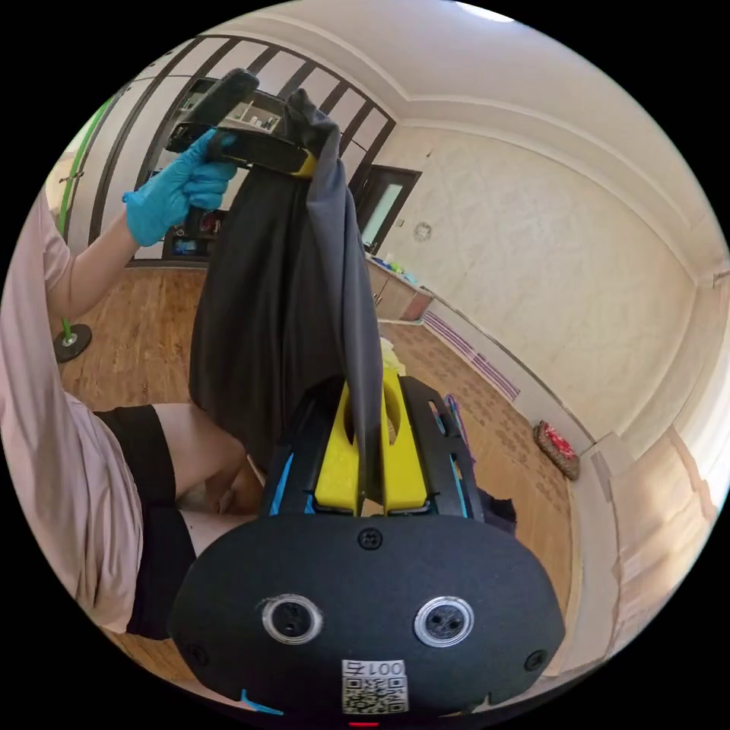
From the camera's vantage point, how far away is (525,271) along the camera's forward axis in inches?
65.56

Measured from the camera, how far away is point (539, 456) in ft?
4.424

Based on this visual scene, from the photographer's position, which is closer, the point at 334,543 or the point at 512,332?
the point at 334,543

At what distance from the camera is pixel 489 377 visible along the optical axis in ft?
6.728

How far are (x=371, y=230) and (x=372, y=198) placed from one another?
57.5 centimetres

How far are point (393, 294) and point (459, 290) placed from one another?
0.758 m

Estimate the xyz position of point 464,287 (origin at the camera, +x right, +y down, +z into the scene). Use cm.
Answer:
(108.9, -92.0, 212.7)

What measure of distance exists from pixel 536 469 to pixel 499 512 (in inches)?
43.36

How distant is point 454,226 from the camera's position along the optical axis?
2.033 metres

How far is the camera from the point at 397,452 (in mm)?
72

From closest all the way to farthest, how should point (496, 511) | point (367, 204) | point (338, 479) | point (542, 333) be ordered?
point (338, 479) → point (496, 511) → point (542, 333) → point (367, 204)

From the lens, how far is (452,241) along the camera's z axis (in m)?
2.095

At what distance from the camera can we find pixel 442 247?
86.06 inches

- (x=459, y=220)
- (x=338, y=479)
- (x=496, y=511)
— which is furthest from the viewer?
(x=459, y=220)

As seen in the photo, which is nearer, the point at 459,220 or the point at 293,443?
the point at 293,443

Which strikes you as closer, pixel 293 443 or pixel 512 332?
pixel 293 443

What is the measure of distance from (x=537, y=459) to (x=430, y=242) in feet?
8.355

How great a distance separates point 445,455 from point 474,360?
2360mm

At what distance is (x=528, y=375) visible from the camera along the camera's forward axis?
1.810 meters

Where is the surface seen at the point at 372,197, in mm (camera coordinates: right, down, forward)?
(90, -2666, 2651)

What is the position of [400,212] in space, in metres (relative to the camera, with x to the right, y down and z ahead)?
(0.464, -2.156, 2.428)

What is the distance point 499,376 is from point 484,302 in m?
0.798

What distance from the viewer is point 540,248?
59.12 inches
